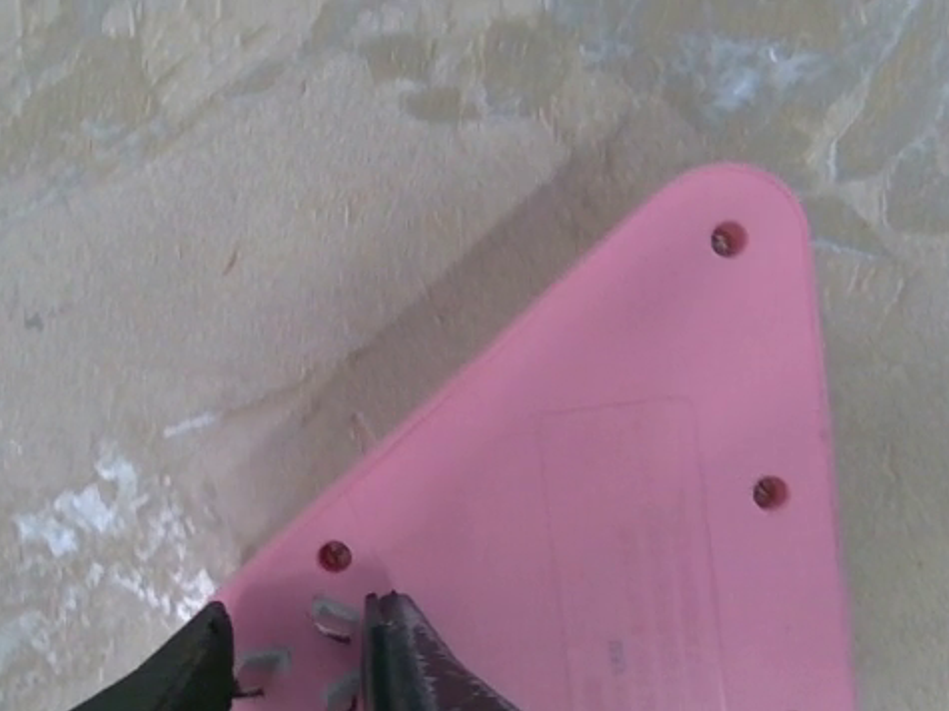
The distance separating the pink socket block @ (594, 504) from the fingertips is 5.2 cm.
